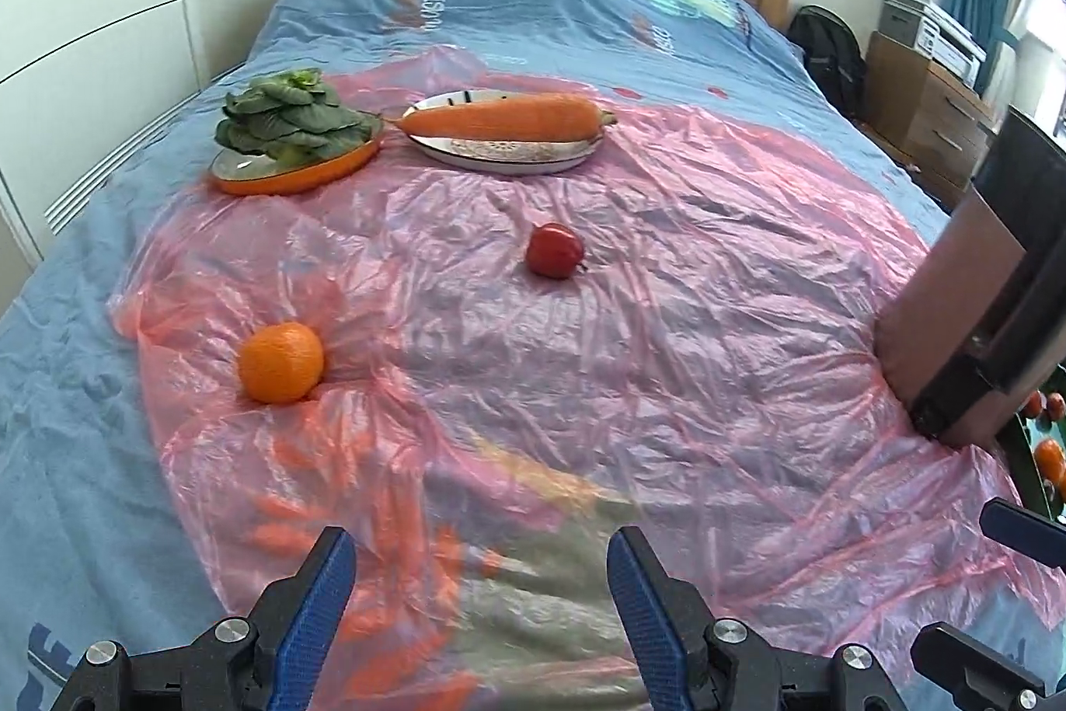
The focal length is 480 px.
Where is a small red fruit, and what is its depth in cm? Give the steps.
Position in the image: (555, 250)
Edges: (527, 243), (582, 259)
Size in the image = √((582 - 527)² + (259 - 243)²) = 57 px
Physical size ≈ 3.4 cm
Distance = focal length · physical size / size in the image = 480 · 3.4 / 57 = 28.6 cm
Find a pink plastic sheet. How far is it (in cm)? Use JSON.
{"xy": [631, 368], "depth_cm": 23.9}
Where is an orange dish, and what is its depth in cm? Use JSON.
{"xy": [297, 177], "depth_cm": 33.7}
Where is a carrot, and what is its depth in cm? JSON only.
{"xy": [506, 116], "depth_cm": 36.0}
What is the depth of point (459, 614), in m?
0.172
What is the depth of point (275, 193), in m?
0.341
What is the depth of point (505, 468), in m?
0.207
